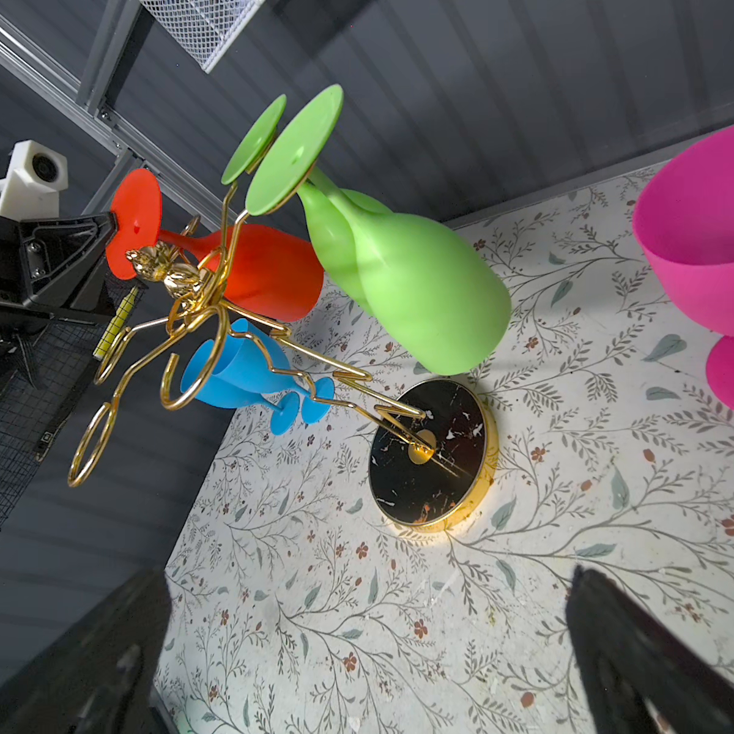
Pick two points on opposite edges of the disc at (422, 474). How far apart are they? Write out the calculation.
Real size ~ 14.6 cm
Opposite edges: (390, 519), (477, 399)
Size in pixels = sqrt((477 - 390)**2 + (519 - 399)**2) = 148 px
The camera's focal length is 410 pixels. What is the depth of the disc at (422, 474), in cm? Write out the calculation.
Depth = focal length * real size / size in pixels = 410 * 14.6 / 148 = 40.4 cm
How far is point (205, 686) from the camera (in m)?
0.53
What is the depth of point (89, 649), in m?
0.07
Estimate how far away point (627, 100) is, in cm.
42.7
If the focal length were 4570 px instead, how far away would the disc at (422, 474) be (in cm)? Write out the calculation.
Depth = focal length * real size / size in pixels = 4570 * 14.6 / 148 = 450.8 cm
